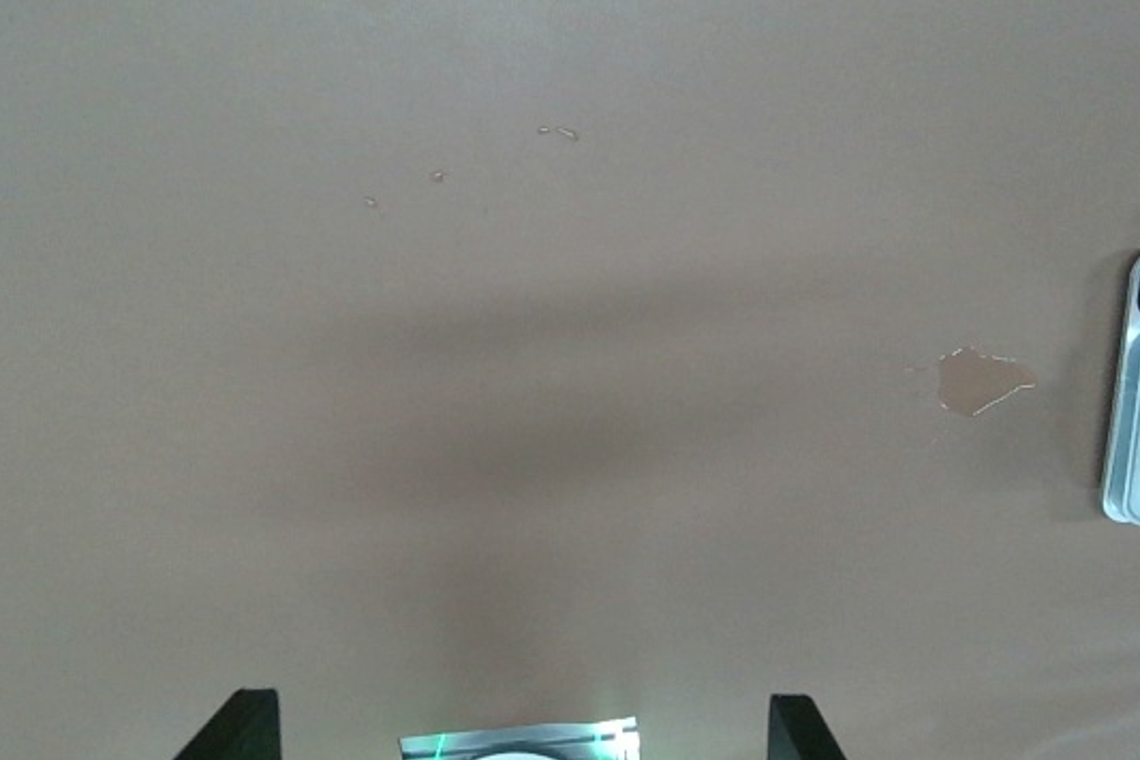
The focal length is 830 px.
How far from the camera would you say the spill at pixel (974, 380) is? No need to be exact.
581mm

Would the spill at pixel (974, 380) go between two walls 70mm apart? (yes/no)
yes

